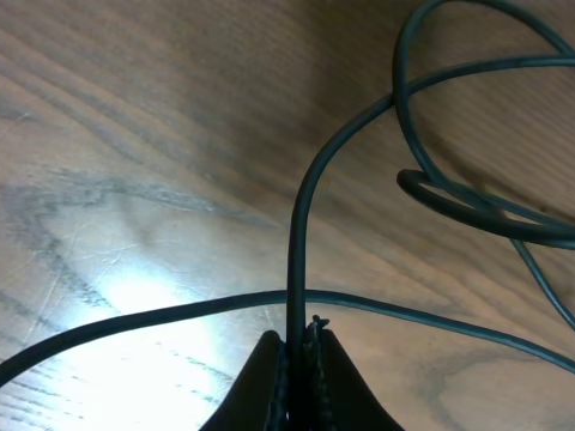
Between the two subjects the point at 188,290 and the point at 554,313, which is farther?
the point at 554,313

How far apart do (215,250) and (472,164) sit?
5.08 inches

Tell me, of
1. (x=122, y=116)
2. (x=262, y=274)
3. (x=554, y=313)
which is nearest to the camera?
(x=122, y=116)

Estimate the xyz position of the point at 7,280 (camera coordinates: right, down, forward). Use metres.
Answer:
(-0.114, 0.027, 0.159)

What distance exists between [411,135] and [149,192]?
11.8 centimetres

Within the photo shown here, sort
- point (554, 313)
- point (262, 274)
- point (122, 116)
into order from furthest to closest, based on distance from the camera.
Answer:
1. point (554, 313)
2. point (262, 274)
3. point (122, 116)

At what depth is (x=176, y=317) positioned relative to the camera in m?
0.174

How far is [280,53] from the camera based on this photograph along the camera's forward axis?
0.163 meters

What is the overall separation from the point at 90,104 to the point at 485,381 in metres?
0.236

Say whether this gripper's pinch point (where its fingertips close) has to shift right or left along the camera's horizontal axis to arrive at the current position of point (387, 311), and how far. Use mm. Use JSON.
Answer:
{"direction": "right", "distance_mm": 48}

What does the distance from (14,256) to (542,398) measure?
27.7 cm

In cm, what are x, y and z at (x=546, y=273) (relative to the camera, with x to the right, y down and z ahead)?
(13.9, 3.1, 20.4)

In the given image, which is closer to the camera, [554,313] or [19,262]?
[19,262]

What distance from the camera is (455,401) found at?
0.682 ft

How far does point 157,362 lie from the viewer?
0.577 ft

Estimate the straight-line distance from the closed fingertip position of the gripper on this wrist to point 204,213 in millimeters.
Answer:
89

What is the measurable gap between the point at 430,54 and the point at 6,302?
211mm

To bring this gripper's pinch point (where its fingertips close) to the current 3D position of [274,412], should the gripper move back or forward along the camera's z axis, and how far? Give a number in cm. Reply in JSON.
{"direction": "back", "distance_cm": 3.0}

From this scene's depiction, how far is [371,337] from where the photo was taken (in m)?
0.192

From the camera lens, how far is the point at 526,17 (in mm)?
179

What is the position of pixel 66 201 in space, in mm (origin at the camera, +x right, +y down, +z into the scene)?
(-89, -6, 158)

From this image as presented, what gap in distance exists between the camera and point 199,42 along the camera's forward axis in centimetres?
15.7

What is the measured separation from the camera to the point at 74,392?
0.172 m

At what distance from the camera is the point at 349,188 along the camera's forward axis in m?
0.178

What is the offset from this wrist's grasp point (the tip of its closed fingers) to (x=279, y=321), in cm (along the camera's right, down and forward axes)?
(-0.5, 1.6, 8.8)

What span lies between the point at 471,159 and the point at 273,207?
3.89 inches
